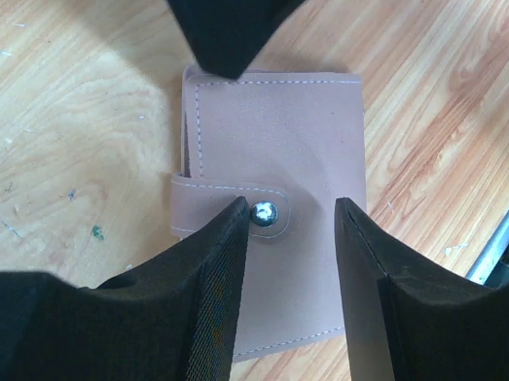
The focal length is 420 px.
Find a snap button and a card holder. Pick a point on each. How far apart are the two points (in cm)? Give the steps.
Snap button: pixel (264, 210), depth: about 15.3 cm
Card holder: pixel (272, 123), depth: about 16.1 cm
Difference in the image plane: about 3.2 cm
Depth difference = 16.1 - 15.3 = 0.8 cm
Distance = sqrt(difference in the image plane^2 + depth difference^2) = sqrt(3.2^2 + 0.8^2) = 3.3 cm
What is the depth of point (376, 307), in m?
0.074
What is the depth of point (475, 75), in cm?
22.1
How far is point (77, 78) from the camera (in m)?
0.150
